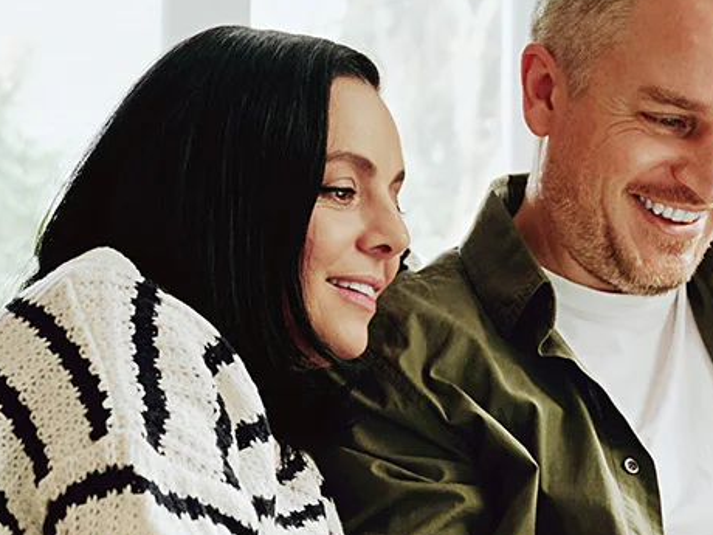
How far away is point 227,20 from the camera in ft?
12.3

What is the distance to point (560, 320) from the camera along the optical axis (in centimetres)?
169

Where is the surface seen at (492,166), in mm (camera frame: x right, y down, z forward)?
(225, -165, 3839)

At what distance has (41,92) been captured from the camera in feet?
11.8

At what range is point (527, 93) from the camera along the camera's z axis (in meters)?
1.72

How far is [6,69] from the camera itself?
3566 mm

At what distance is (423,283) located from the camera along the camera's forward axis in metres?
1.62

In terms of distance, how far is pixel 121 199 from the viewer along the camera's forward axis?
4.64ft

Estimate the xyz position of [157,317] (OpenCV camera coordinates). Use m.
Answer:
(-0.10, 0.03, 1.27)

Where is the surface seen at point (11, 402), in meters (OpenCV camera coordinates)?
(-0.18, 0.07, 1.25)

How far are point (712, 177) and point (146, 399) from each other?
22.1 inches

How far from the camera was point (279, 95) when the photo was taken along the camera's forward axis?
139 centimetres

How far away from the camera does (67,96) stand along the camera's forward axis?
3602 mm

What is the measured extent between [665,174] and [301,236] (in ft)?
1.16
